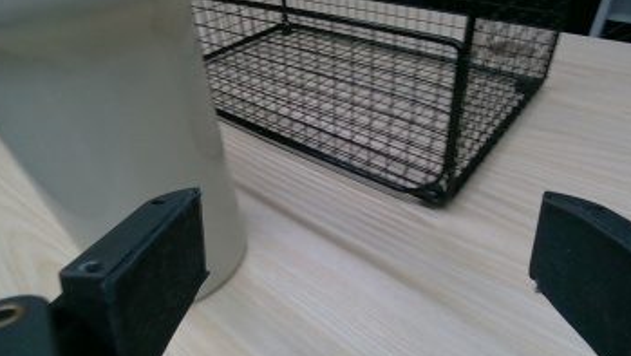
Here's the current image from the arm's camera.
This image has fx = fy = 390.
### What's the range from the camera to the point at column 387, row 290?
196 millimetres

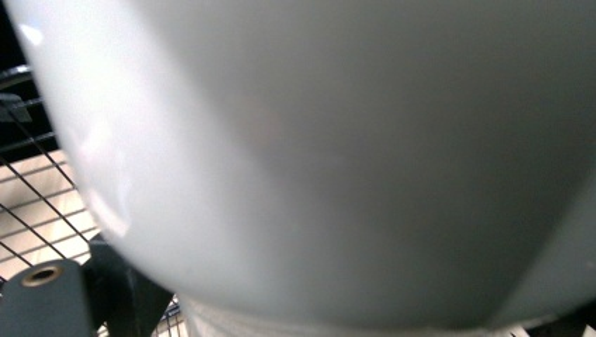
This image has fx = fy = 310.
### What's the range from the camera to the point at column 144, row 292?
67 millimetres

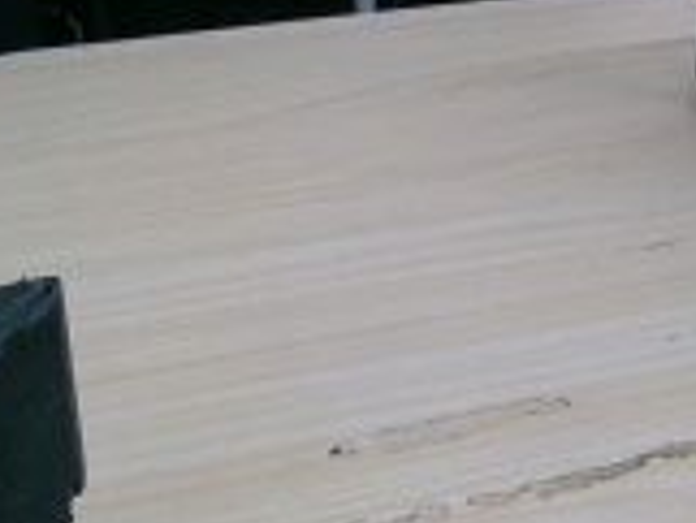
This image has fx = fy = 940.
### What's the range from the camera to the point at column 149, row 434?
245 millimetres

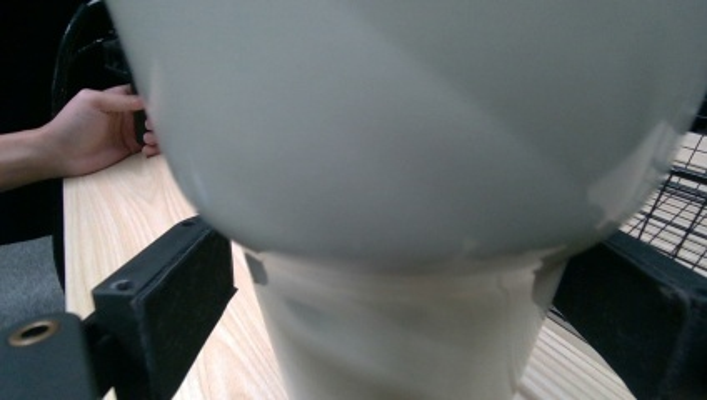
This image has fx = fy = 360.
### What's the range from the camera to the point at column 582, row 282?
79 millimetres

